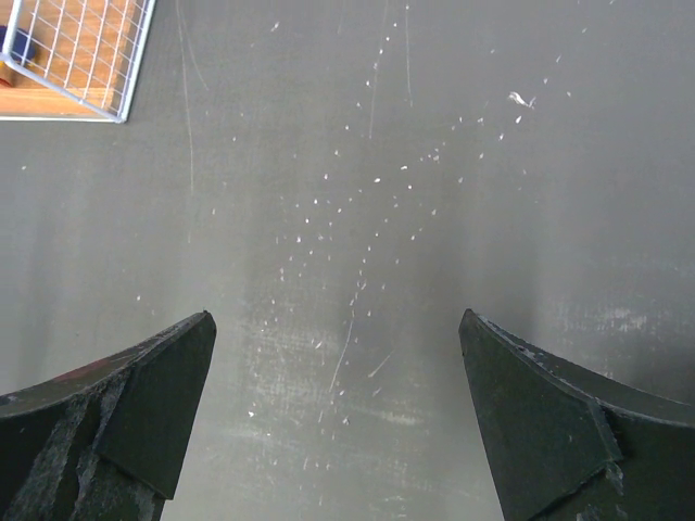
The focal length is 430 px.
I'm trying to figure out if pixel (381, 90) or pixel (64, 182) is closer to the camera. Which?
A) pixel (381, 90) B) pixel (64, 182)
A)
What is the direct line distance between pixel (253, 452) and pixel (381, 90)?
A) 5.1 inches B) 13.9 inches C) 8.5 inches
C)
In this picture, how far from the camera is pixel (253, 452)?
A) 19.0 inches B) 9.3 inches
B)
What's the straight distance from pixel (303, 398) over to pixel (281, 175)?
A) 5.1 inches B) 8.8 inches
A)
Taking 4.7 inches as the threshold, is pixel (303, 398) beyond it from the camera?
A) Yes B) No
A)
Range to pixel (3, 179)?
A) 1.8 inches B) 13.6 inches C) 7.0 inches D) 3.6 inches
B)
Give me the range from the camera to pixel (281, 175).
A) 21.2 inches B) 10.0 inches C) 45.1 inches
B)
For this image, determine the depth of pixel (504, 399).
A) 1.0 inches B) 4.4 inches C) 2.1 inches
B)
